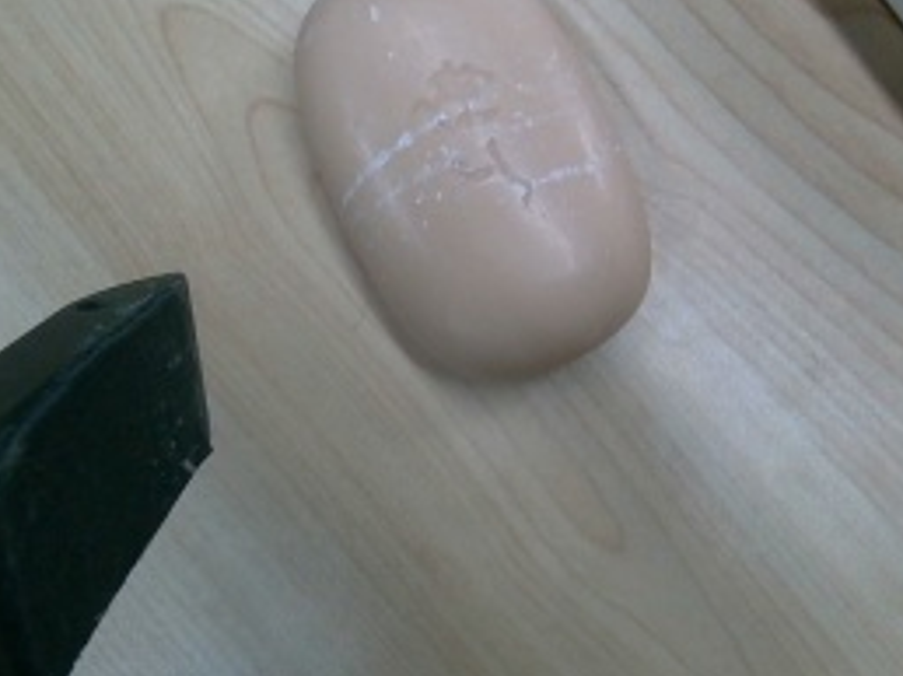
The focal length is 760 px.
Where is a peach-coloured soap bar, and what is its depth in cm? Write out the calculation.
Location: (477, 176)
Edges: (340, 219), (599, 102)
Span in pixels = √((599 - 340)² + (219 - 102)²) = 284 px
Real span ≈ 5.6 cm
Depth = focal length · real span / span in pixels = 760 · 5.6 / 284 = 15.0 cm
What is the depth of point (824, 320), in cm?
17.2
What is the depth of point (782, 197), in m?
0.175
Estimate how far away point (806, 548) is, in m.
0.164
